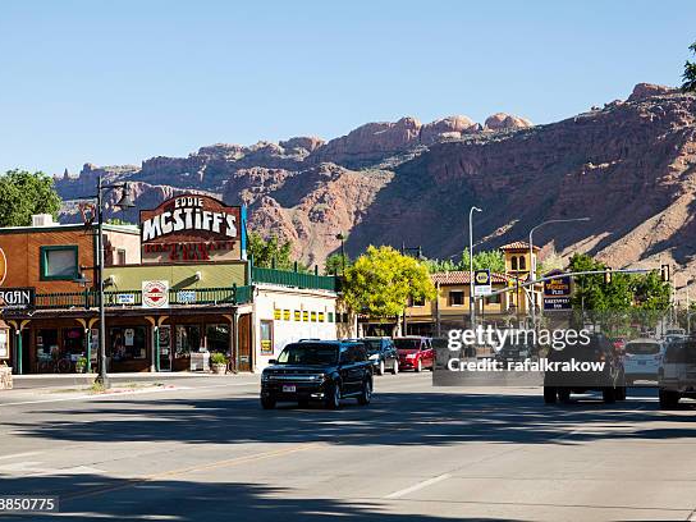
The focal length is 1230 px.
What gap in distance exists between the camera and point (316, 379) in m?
32.0

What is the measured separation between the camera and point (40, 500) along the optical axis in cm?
1410

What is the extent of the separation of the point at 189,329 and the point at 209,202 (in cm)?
896

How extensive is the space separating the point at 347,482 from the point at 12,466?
5711mm

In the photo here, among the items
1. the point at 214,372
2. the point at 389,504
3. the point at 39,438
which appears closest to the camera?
the point at 389,504

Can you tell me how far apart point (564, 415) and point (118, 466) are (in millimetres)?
14712

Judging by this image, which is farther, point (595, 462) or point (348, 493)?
point (595, 462)

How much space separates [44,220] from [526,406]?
160 ft

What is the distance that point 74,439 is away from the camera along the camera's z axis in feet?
78.1

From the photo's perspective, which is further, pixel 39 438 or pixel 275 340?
pixel 275 340

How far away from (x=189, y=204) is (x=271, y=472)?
5823 cm

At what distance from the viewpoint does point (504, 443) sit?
2206 cm

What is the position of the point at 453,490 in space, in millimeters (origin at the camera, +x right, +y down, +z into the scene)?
(1291, 2810, 15080)

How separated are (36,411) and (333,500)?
2225 centimetres

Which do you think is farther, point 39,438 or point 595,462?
point 39,438

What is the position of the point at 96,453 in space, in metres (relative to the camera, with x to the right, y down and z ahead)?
(-4.19, 3.21, 20.60)

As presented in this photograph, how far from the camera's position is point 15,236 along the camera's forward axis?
242 feet

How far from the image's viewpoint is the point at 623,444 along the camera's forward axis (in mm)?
21618

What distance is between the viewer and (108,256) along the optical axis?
247 feet

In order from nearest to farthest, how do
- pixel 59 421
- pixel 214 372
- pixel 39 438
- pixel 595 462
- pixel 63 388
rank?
pixel 595 462 < pixel 39 438 < pixel 59 421 < pixel 63 388 < pixel 214 372

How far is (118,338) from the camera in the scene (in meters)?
70.5

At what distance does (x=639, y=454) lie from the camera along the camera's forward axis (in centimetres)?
1973

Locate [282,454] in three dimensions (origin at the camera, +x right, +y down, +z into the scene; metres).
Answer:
(-1.06, 3.12, 19.89)
